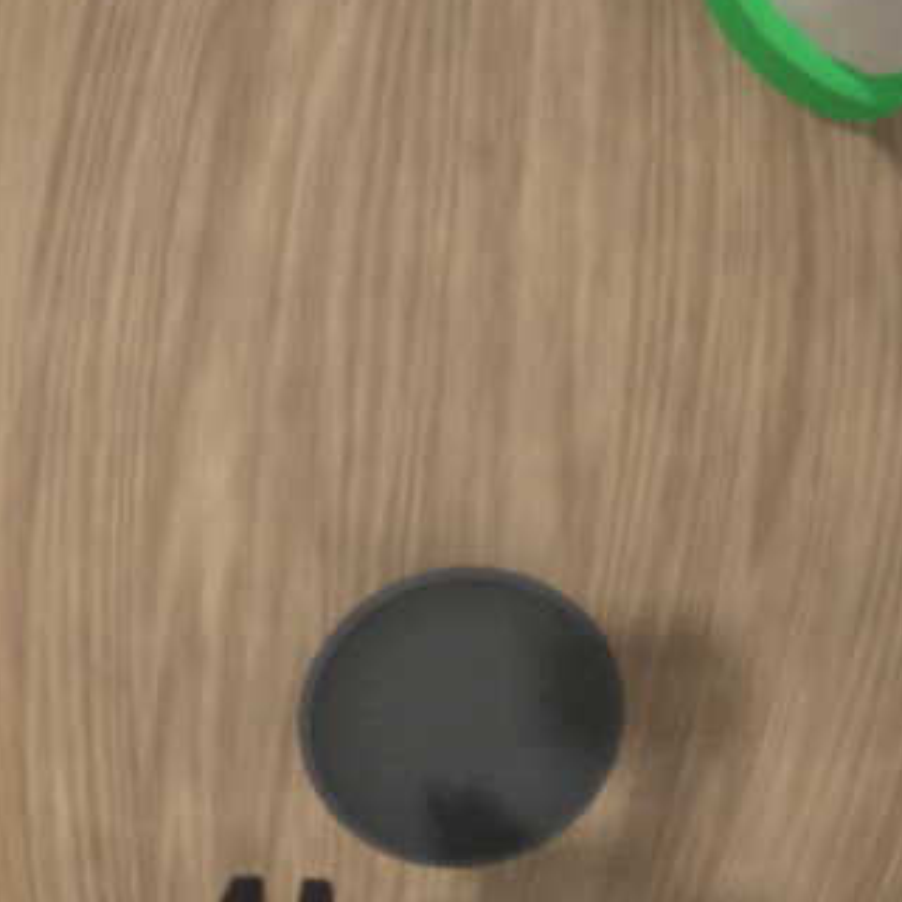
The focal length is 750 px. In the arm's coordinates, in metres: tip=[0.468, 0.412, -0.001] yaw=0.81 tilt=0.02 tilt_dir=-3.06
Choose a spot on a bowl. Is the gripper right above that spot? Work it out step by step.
Bowl: at (462, 717)
Where the gripper would land: (329, 677)
Offset right in the image ≈ 0.037 m
Offset up in the image ≈ -0.014 m
Image right, in the arm's axes = (cos(yaw), sin(yaw)) = (cos(0.81), sin(0.81)) = (0.689, 0.724)
Image up, in the arm's axes = (-sin(yaw), cos(yaw)) = (-0.724, 0.689)
Move = offset right × image right + offset up × image up = 0.037 × (0.689, 0.724) + (-0.014) × (-0.724, 0.689) = (0.036, 0.017) m
Target = tip + move = (0.468, 0.412) + (0.036, 0.017) = (0.504, 0.429) m
Length of the move = √(0.036² + 0.017²) = 0.040 m
Lined up (within 0.02 m)? 0.040 ≥ 0.02, so no
